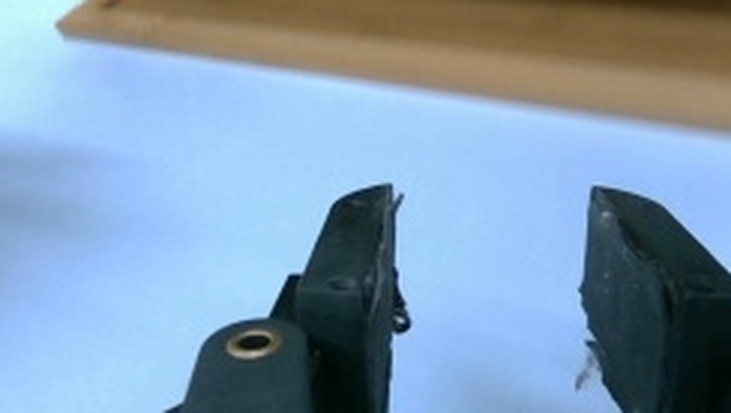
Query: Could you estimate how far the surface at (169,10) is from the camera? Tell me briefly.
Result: From the lens, the surface at (169,10) is about 39.0 centimeters away.
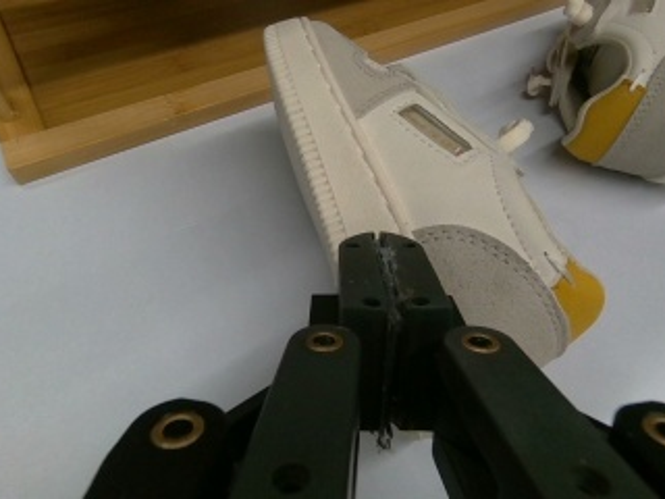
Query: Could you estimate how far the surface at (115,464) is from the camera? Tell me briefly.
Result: From the lens, the surface at (115,464) is about 5.4 centimeters away.
